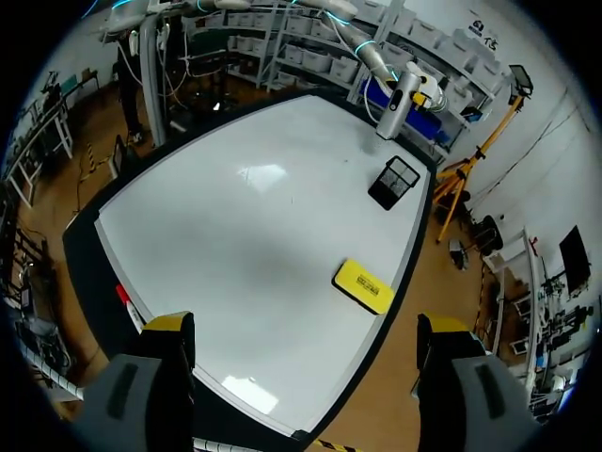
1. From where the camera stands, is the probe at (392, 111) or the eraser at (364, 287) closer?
the eraser
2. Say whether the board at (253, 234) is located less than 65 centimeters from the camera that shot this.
yes
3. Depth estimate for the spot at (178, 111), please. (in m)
~1.561 meters
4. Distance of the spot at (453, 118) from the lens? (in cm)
~148.8 centimeters
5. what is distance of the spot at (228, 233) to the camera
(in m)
~0.323 meters
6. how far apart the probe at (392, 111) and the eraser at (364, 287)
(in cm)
~38.2 centimeters
